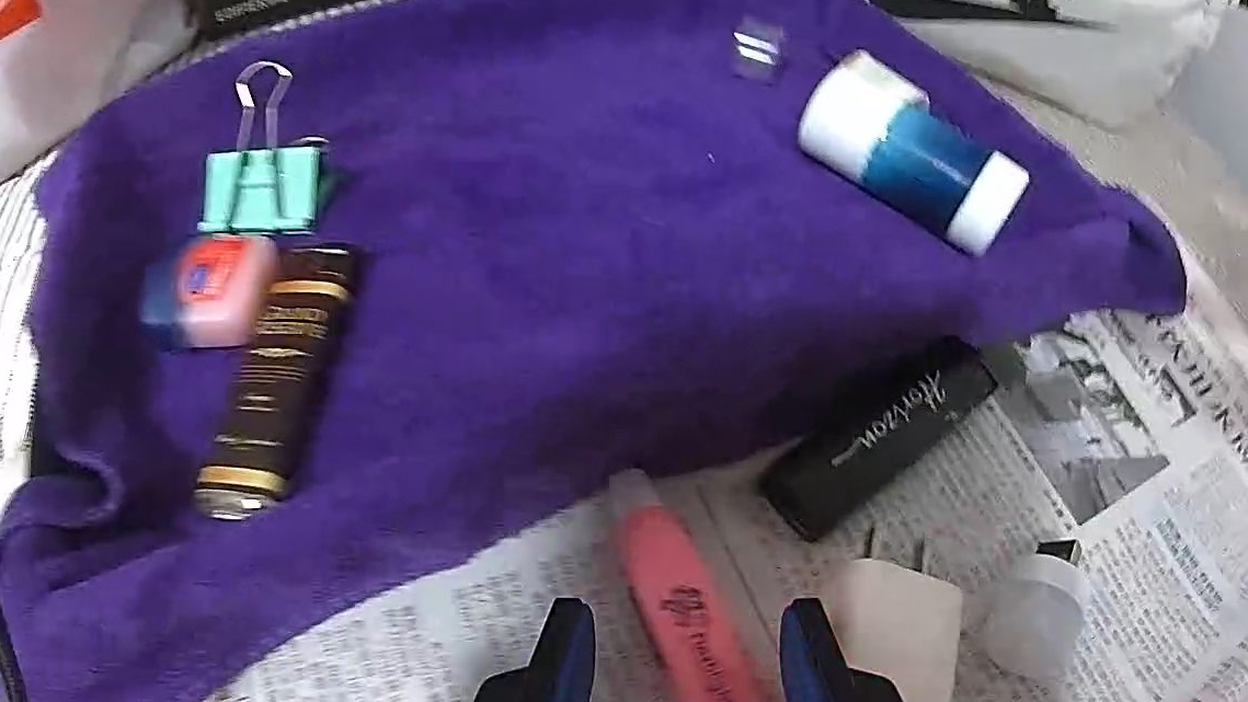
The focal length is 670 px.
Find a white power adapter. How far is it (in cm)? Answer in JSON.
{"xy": [901, 634], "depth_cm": 12.0}
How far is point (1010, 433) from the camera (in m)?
0.18
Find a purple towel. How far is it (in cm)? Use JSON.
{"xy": [501, 257], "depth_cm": 17.8}
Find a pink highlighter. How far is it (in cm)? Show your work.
Pixel: (708, 660)
Endpoints: (672, 690), (750, 659)
Apparent span = √((750 − 672)² + (690 − 659)²) = 84 px
True span ≈ 1.6 cm
Depth = focal length × true span ÷ apparent span = 670 × 1.6 ÷ 84 = 12.8 cm
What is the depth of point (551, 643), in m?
0.10
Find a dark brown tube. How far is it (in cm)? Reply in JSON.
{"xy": [275, 388], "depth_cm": 13.6}
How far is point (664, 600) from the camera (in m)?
0.13
